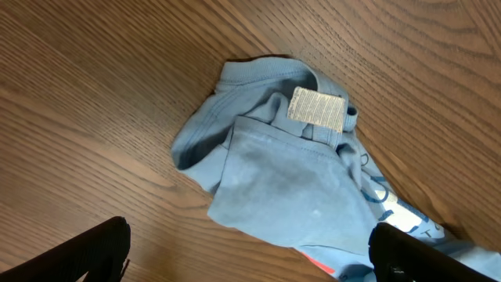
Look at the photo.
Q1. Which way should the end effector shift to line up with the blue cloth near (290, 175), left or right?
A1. right

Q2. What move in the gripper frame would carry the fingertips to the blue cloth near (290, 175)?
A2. 34 mm to the right; 52 mm down; 117 mm forward

